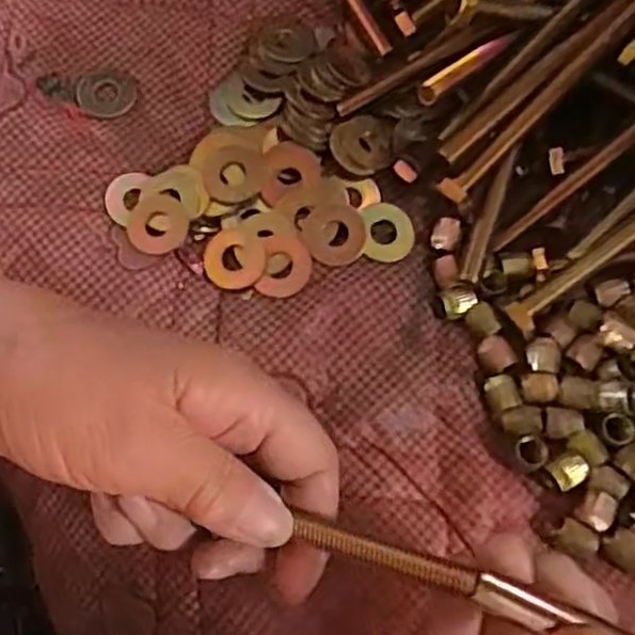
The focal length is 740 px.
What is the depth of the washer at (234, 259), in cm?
28.9
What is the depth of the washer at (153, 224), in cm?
29.3
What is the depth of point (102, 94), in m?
0.307
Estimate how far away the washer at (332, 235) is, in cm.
28.8
